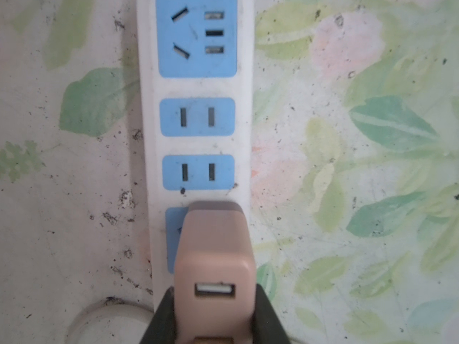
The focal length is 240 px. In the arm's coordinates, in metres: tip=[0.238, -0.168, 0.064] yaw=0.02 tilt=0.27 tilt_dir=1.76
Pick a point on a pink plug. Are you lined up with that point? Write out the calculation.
Pink plug: pixel (212, 251)
Going straight down, the gripper lands at: (212, 303)
Error right in the picture ≈ 0.001 m
Error up in the picture ≈ 0.028 m
Picture right, in the arm's axes = (cos(yaw), sin(yaw)) = (cos(0.02), sin(0.02)) = (1.000, 0.020)
Picture up, in the arm's axes = (-sin(yaw), cos(yaw)) = (-0.020, 1.000)
Move = error right · picture right + error up · picture up = 0.001 · (1.000, 0.020) + 0.028 · (-0.020, 1.000) = (0.000, 0.028) m
Target = tip + move = (0.238, -0.168) + (0.000, 0.028) = (0.238, -0.140) m
Distance to move = √(0.000² + 0.028²) = 0.028 m
Lined up (within 0.02 m)? 0.028 ≥ 0.02, so no
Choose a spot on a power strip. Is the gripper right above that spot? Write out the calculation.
Power strip: pixel (195, 86)
Going straight down, the gripper lands at: (212, 303)
Error right in the picture ≈ -0.008 m
Error up in the picture ≈ 0.078 m
Picture right, in the arm's axes = (cos(yaw), sin(yaw)) = (cos(0.02), sin(0.02)) = (1.000, 0.020)
Picture up, in the arm's axes = (-sin(yaw), cos(yaw)) = (-0.020, 1.000)
Move = error right · picture right + error up · picture up = -0.008 · (1.000, 0.020) + 0.078 · (-0.020, 1.000) = (-0.010, 0.078) m
Target = tip + move = (0.238, -0.168) + (-0.010, 0.078) = (0.228, -0.090) m
Distance to move = √((-0.010)² + 0.078²) = 0.079 m
Lined up (within 0.02 m)? 0.079 ≥ 0.02, so no
